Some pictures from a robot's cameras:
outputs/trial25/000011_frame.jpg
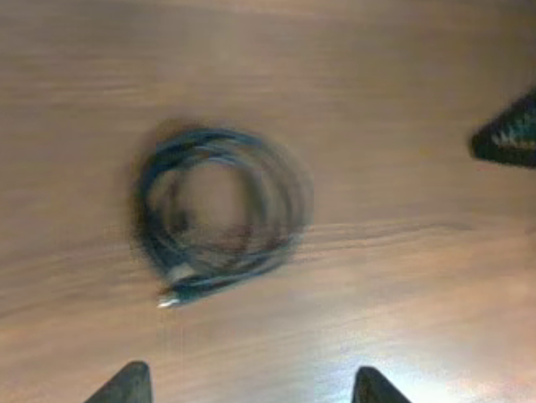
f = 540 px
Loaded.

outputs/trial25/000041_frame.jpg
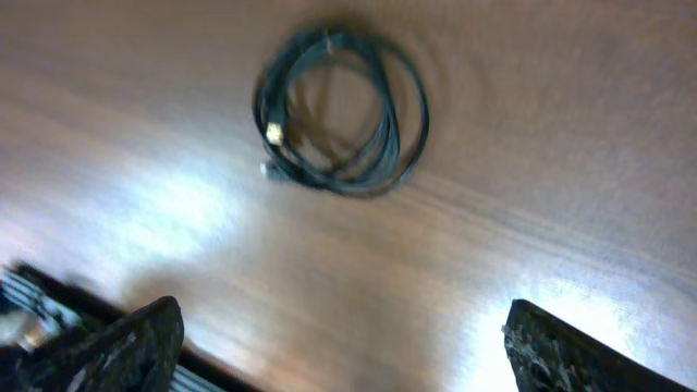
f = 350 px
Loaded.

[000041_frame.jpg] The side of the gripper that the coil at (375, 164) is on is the right.
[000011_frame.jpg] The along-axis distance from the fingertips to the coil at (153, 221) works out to 34.5 cm.
